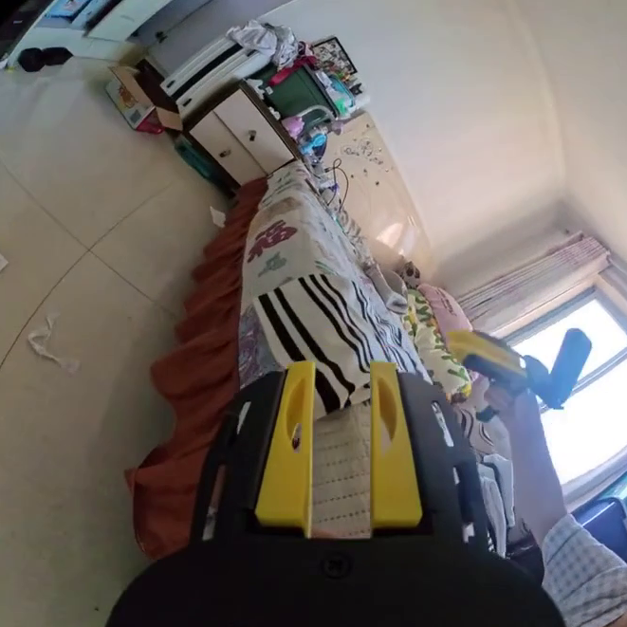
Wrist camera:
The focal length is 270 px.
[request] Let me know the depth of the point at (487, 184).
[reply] 208 cm
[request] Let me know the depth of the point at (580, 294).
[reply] 194 cm
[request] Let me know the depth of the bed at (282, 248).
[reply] 51 cm
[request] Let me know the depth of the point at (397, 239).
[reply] 238 cm
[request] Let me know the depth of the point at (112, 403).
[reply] 44 cm
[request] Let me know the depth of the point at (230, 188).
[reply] 148 cm
